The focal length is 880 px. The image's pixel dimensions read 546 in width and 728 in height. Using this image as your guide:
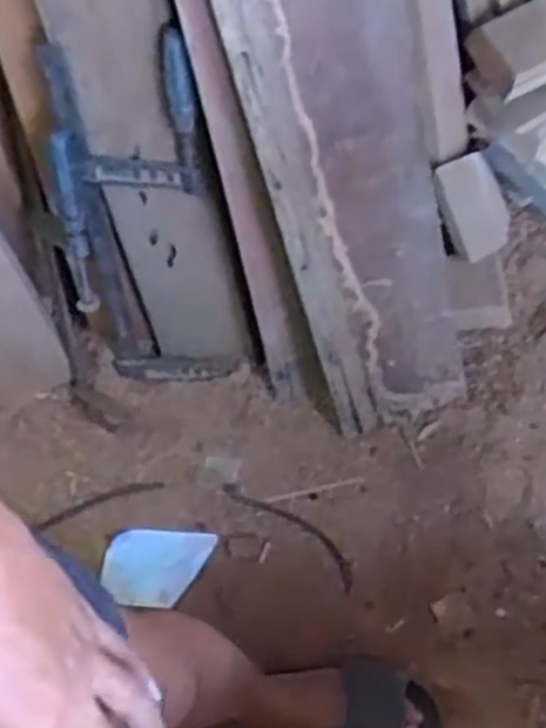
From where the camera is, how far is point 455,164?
1299 mm

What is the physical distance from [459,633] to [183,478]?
0.443m

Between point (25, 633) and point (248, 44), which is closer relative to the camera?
point (25, 633)

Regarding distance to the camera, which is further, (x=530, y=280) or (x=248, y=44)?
(x=530, y=280)

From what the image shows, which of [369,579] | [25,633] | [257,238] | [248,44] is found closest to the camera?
[25,633]

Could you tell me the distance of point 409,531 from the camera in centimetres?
122.5

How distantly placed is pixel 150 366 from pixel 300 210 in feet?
1.289

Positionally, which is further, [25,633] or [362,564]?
[362,564]

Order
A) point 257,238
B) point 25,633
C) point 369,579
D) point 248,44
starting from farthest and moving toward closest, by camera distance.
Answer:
point 369,579 > point 257,238 > point 248,44 > point 25,633

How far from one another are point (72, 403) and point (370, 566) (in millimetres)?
484

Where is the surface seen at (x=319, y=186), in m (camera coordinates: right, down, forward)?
(0.054, -0.199, 0.990)

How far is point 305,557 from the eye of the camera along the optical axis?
1.228 m

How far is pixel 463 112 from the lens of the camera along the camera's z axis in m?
1.282

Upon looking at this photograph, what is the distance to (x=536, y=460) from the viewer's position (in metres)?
1.214

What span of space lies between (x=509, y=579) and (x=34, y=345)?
76.0cm

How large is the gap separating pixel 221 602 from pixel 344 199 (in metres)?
0.578

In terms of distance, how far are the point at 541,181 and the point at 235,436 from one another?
1.934 feet

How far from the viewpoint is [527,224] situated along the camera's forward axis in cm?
130.4

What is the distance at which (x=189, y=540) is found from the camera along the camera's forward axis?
124.9cm

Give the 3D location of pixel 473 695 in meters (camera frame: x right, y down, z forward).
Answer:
(0.268, 0.443, 1.140)

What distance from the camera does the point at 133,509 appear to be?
1267 millimetres

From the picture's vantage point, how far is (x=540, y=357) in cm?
125.0

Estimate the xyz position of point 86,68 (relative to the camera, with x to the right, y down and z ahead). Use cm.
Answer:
(-21.7, -34.7, 106.8)
